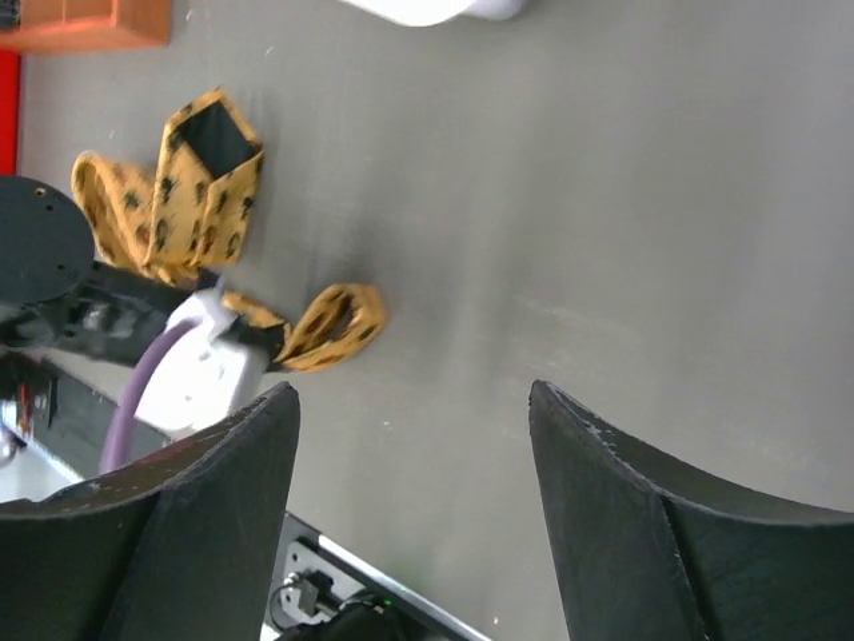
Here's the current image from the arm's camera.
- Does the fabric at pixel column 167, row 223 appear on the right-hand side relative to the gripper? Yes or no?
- no
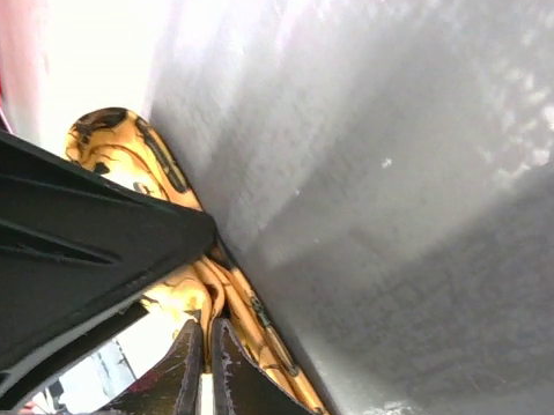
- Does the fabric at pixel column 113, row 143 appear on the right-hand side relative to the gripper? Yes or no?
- no
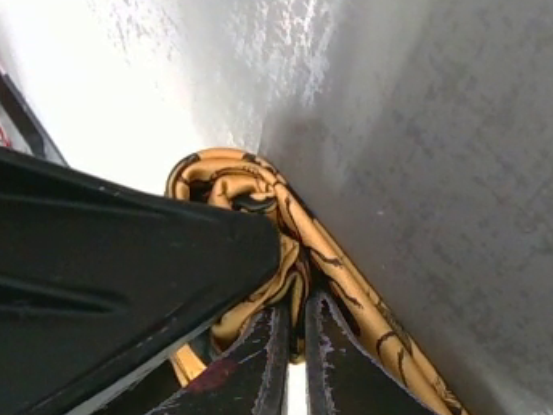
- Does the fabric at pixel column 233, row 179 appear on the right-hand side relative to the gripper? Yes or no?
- no
